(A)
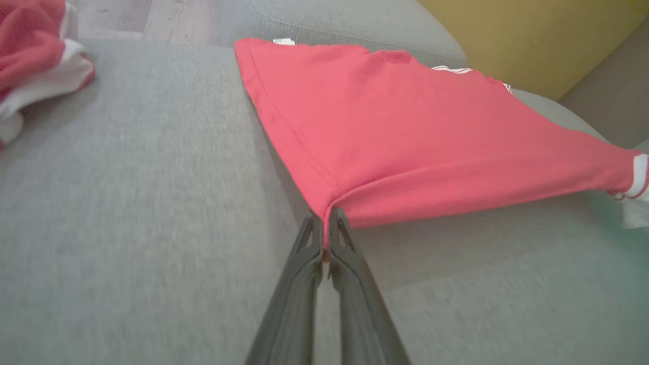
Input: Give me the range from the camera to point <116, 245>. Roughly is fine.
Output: 12 cm
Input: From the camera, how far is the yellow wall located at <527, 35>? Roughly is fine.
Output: 54 cm
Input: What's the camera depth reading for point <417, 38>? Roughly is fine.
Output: 54 cm
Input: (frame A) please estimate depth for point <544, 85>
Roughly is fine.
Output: 63 cm
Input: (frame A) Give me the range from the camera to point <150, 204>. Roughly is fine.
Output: 13 cm
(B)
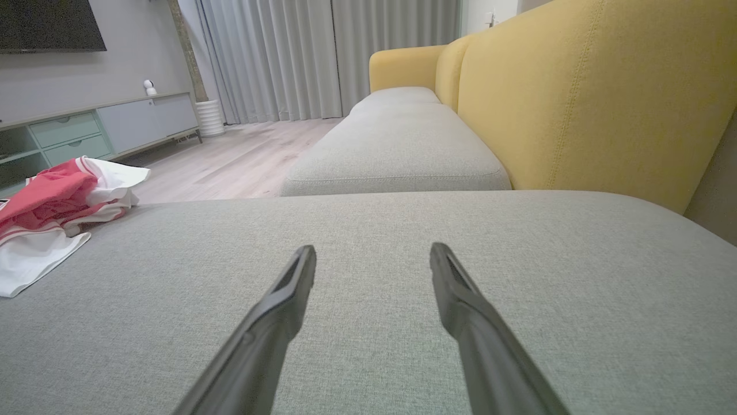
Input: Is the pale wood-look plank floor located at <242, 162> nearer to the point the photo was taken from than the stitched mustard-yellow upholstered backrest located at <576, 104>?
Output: no
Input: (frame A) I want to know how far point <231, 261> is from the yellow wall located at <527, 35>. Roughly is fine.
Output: 77 cm
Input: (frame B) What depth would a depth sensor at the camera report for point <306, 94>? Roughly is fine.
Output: 368 cm
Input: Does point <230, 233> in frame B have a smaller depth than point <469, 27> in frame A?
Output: yes
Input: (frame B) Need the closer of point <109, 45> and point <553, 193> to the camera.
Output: point <553, 193>
